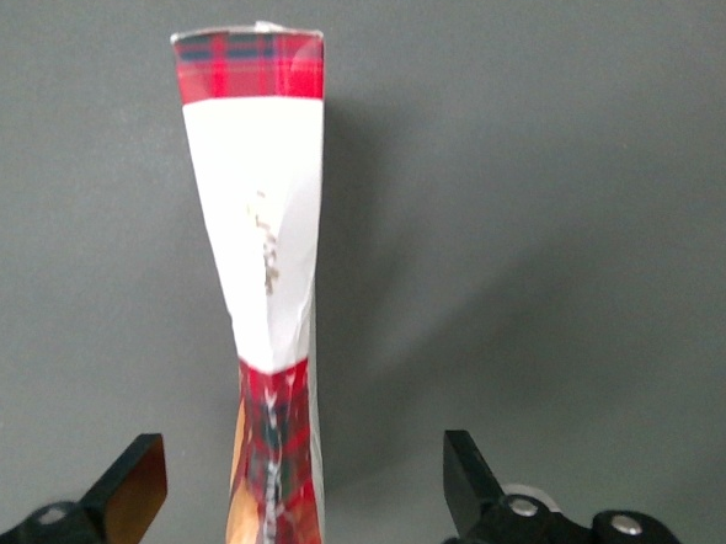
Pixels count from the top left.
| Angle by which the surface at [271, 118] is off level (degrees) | 10 |
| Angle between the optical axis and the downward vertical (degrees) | 12 |
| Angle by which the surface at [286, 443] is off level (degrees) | 45 |
